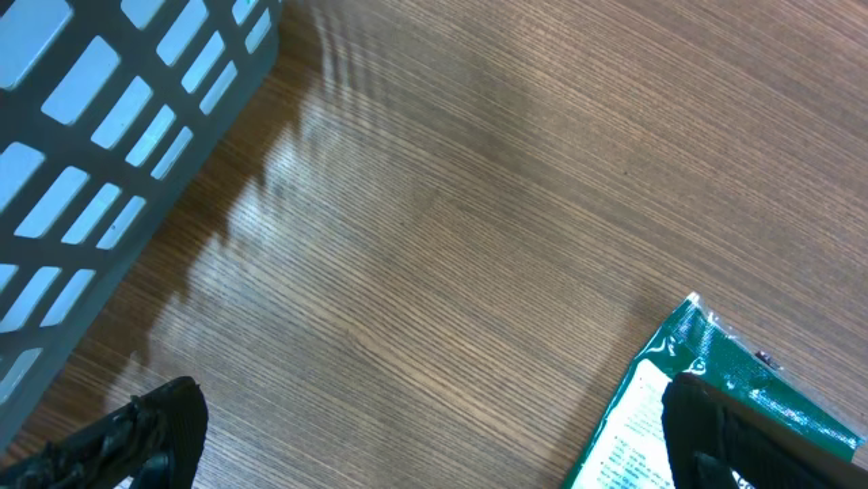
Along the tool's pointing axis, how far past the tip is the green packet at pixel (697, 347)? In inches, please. 5.0 in
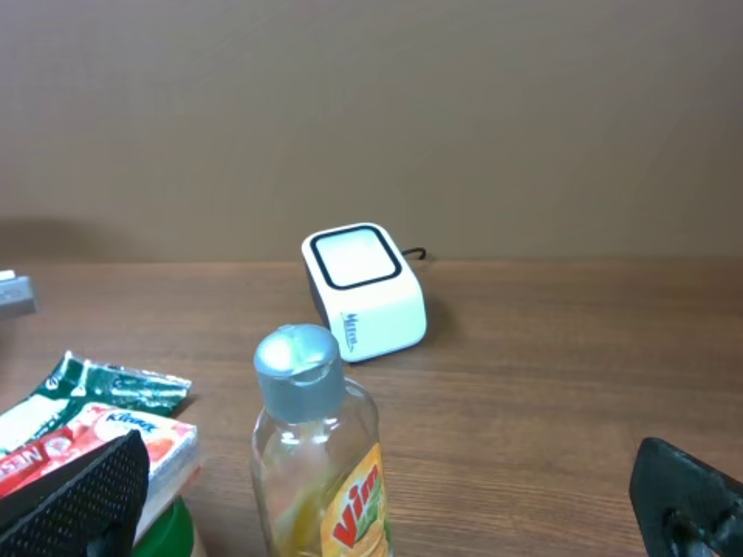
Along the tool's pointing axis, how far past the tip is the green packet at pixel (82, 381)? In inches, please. 11.4 in
